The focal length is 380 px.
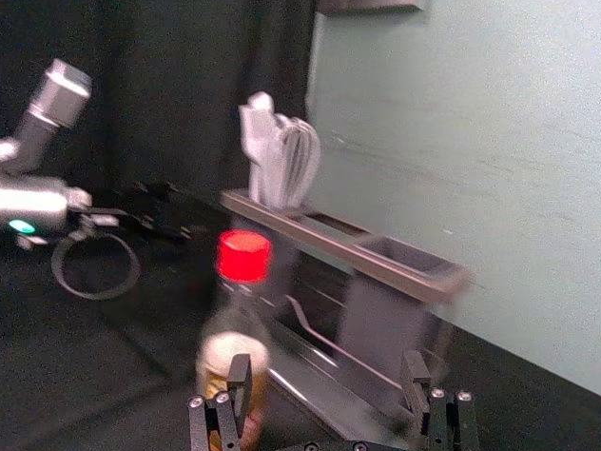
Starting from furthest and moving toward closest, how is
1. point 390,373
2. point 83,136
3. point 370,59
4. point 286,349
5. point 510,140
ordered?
point 370,59 > point 83,136 > point 510,140 > point 286,349 > point 390,373

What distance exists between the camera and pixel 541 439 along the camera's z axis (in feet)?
1.126

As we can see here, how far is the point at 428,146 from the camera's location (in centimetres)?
80.9

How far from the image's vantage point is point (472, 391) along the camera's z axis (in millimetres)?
394

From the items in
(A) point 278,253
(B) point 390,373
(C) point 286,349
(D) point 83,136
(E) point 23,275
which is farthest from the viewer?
(D) point 83,136

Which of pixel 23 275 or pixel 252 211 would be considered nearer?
pixel 252 211

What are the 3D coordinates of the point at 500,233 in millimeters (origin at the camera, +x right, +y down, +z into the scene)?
(397, 16, 739)

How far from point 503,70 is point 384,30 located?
27.8cm

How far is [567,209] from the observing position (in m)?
0.660

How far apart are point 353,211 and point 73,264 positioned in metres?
0.648

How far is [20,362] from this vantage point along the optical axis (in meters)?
0.339

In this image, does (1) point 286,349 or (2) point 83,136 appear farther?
(2) point 83,136

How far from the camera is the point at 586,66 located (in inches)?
24.03

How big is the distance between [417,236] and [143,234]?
2.058 feet

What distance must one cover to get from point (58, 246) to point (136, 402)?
0.331m

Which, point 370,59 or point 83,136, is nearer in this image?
point 83,136

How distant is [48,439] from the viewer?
0.900 feet

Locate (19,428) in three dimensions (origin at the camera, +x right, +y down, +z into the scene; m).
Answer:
(-0.212, 0.153, 0.280)

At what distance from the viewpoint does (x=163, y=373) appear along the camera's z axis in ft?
1.131

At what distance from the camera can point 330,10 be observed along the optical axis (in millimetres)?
879

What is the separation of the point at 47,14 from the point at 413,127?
0.732m

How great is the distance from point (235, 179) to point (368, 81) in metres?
0.421

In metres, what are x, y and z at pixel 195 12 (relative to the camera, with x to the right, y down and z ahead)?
(-0.227, -0.459, 0.803)
